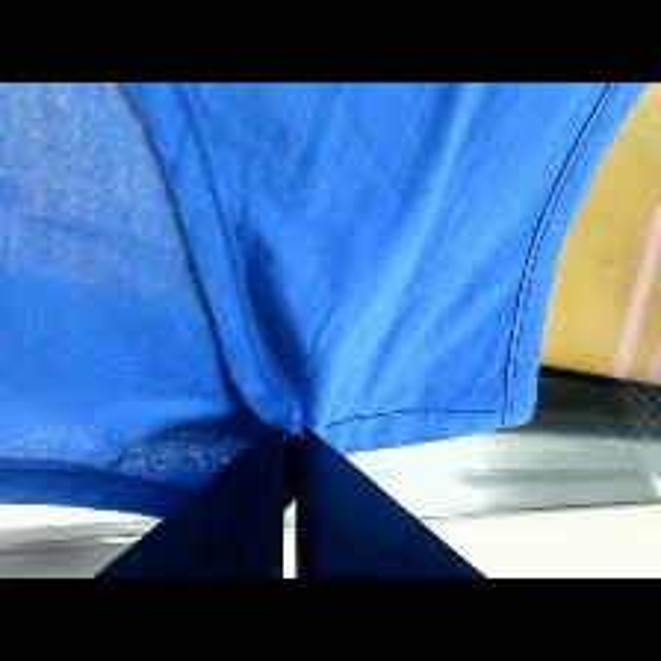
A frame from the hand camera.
**Range to pixel (621, 509), in cm? A rough figure will do. Don't use digits.**
Thirty centimetres.

**For this image, determine the depth of pixel (559, 532). [cm] A rough figure will do. Don't use digits.**
Twenty-nine centimetres.

**How far is pixel (329, 488) from where the picture was taken, in cm? A rough figure will do. Don't use digits.**
Twelve centimetres.

**Quick one: depth of pixel (379, 541), in cm? A rough figure will do. Don't use digits.**
Ten centimetres.

